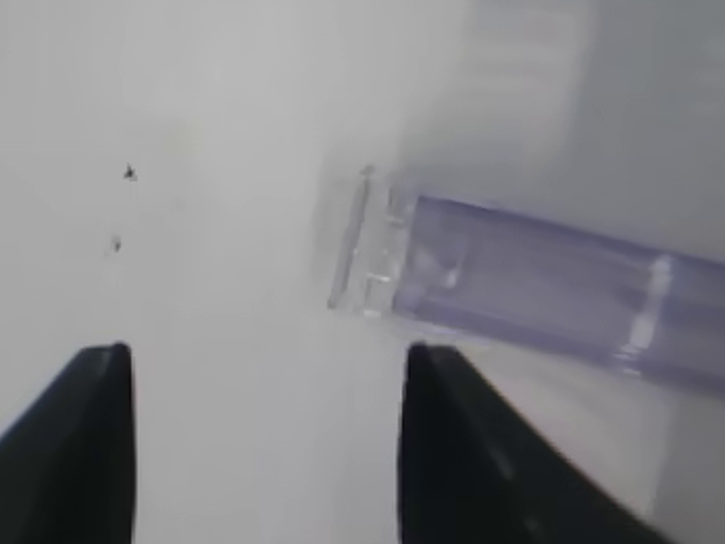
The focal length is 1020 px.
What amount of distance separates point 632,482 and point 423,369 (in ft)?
0.62

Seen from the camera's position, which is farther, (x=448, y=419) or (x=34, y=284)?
(x=34, y=284)

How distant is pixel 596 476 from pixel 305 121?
0.12 metres

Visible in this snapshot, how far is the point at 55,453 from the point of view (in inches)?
3.54

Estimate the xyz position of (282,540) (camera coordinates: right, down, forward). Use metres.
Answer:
(-0.023, 0.075, 0.299)

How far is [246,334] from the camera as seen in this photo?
0.28 m

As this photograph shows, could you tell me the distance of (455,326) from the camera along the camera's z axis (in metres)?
0.28

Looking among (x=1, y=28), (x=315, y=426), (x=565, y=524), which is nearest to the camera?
(x=565, y=524)

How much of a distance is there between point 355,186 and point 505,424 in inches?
6.95

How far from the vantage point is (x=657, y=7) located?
10.11 inches

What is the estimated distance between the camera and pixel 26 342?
29.0 centimetres

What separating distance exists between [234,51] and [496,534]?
20.3 cm

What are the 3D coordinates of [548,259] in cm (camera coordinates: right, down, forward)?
(4.8, -0.4, 27.4)

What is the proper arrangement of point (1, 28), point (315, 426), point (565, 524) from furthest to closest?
1. point (315, 426)
2. point (1, 28)
3. point (565, 524)

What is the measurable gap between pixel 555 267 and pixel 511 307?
15 mm

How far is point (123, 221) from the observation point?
0.916ft

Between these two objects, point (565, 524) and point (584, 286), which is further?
point (584, 286)

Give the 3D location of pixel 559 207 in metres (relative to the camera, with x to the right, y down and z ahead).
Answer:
(0.051, -0.017, 0.271)

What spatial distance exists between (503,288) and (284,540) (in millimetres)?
95

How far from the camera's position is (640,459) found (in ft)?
0.94

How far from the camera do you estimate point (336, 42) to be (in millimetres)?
263

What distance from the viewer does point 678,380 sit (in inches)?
11.03

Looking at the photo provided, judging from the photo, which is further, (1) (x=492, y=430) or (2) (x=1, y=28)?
(2) (x=1, y=28)
